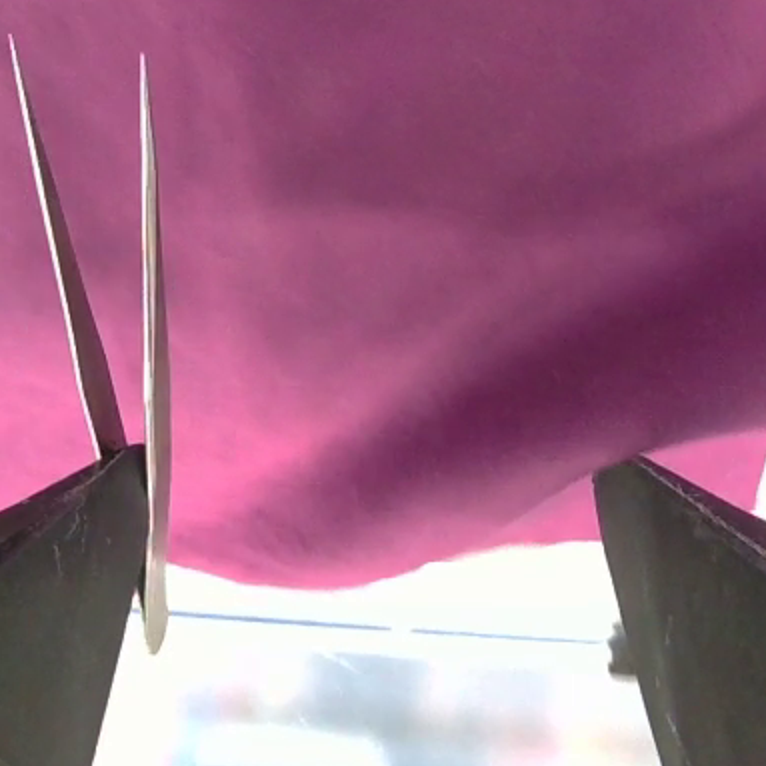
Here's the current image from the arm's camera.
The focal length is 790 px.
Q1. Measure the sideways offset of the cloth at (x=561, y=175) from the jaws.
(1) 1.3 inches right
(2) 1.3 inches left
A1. 1

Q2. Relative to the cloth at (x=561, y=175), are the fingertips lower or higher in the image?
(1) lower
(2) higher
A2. 1

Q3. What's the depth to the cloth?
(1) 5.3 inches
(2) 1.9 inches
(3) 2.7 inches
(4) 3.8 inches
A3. 1

